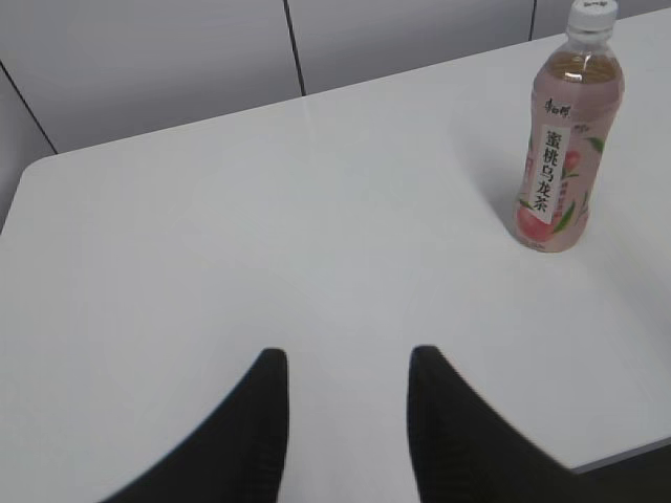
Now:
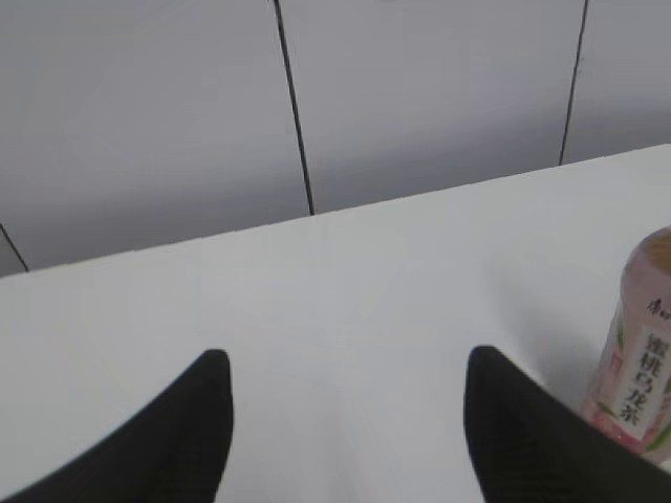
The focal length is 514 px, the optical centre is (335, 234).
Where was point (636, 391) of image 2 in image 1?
[543, 182]
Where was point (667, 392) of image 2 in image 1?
[563, 178]
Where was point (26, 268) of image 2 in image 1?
[55, 151]
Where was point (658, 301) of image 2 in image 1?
[550, 100]
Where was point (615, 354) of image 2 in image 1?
[528, 157]
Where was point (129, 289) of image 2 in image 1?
[150, 158]
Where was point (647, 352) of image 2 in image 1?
[547, 147]
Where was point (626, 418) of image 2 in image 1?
[538, 207]
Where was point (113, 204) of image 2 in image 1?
[127, 92]
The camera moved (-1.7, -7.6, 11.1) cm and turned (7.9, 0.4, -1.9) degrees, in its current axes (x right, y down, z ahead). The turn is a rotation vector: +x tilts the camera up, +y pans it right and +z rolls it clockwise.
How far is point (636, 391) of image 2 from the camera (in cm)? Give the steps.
Same point in image 1: (543, 182)
Lens distortion: small
With the camera's turn undone = (543, 182) rotated by (-7.9, -0.4, 1.9) degrees = (539, 260)
Disparity in y = 260 - 391 = -131 px
Pixels from centre = 260 - 234 = 26 px
Depth = (focal length × move down - pixels from centre × move ahead) / disparity = (514 × (-7.6) - 26 × 11.1) / (-131) = (-3906.4 - 288.6) / (-131) = -4195 / (-131) = 32.0 cm
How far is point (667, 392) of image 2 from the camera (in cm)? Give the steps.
Same point in image 1: (563, 178)
Lens distortion: small
With the camera's turn undone = (563, 178) rotated by (-7.9, -0.4, 1.9) degrees = (558, 257)
Disparity in y = 257 - 392 = -135 px
Pixels from centre = 257 - 234 = 23 px
Depth = (focal length × move down - pixels from centre × move ahead) / disparity = (514 × (-7.6) - 23 × 11.1) / (-135) = (-3906.4 - 255.3) / (-135) = -4161.7 / (-135) = 30.8 cm
